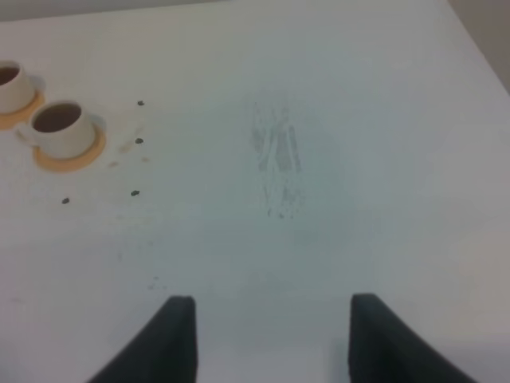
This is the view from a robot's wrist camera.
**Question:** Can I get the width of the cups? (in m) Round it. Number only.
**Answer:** 0.06

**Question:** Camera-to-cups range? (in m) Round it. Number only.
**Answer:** 0.51

